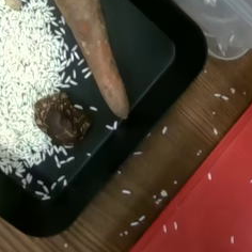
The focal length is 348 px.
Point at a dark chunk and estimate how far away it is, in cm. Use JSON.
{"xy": [61, 116], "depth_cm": 24.6}
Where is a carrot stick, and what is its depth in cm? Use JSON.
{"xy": [91, 29], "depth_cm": 24.3}
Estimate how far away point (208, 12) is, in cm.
27.3
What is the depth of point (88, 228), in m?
0.28
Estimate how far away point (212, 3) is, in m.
0.27
